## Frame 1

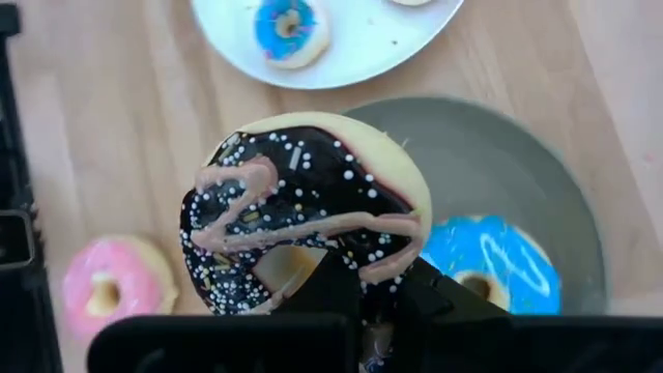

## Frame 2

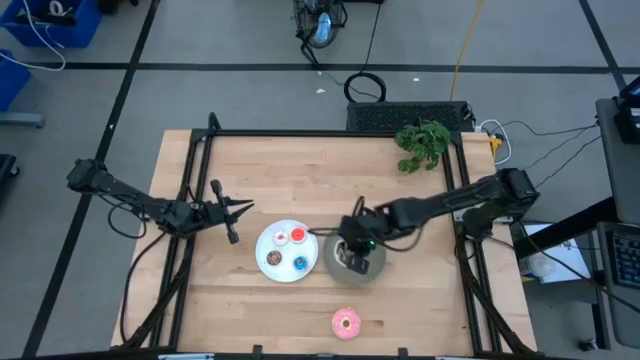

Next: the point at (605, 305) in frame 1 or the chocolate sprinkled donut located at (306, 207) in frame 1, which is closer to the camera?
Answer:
The chocolate sprinkled donut located at (306, 207) in frame 1, I think.
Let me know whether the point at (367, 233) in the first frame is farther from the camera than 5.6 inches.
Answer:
no
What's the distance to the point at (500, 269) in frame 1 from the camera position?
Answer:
The point at (500, 269) in frame 1 sits about 6.7 inches away.
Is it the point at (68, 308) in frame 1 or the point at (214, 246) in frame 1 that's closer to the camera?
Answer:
The point at (214, 246) in frame 1 is nearer.
